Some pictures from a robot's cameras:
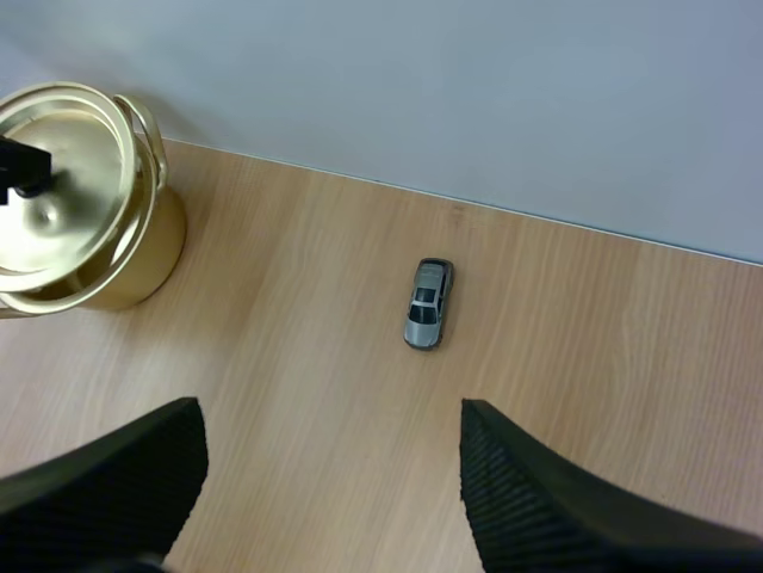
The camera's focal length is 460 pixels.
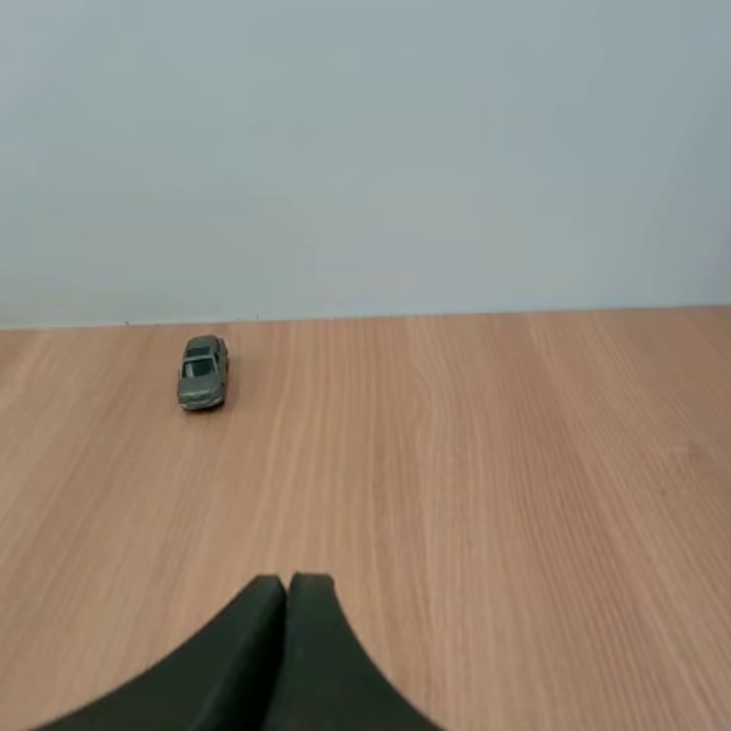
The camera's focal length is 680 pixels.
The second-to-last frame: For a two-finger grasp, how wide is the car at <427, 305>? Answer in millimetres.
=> approx. 24 mm
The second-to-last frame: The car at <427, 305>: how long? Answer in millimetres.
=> approx. 65 mm
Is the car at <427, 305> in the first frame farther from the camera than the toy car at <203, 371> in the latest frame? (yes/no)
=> no
